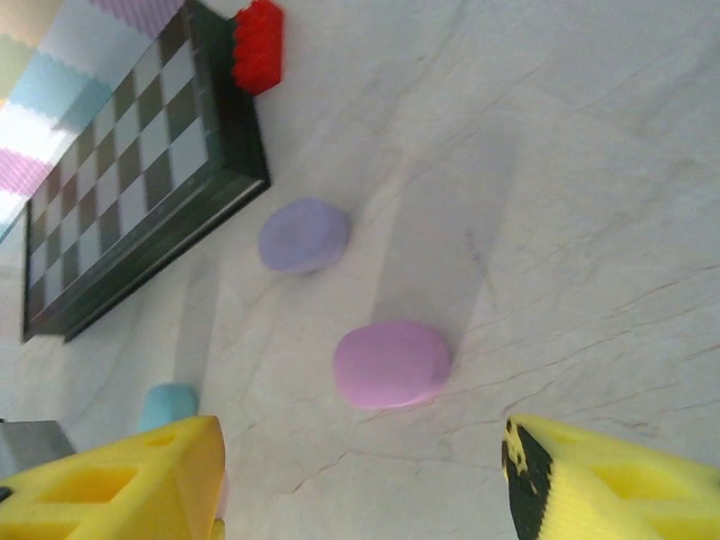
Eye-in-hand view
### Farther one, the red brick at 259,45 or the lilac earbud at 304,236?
The red brick.

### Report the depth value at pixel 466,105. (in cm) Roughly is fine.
23 centimeters.

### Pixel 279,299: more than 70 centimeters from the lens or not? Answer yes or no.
No.

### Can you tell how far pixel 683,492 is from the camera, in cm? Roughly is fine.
6 centimeters.

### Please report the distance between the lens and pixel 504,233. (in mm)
212 millimeters.

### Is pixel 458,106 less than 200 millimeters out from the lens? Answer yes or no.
No.

